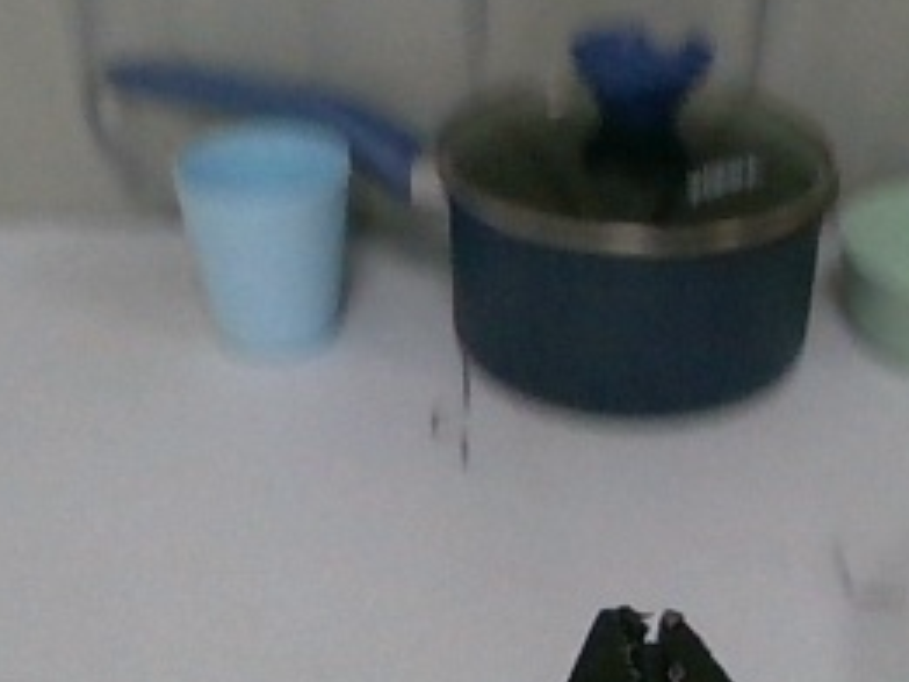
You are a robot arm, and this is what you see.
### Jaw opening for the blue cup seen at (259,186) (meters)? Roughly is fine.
That'd be about 0.07 meters.

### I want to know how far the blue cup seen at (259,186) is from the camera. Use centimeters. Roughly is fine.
Roughly 63 centimeters.

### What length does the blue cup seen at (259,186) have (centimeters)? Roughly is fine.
It's 11 centimeters long.

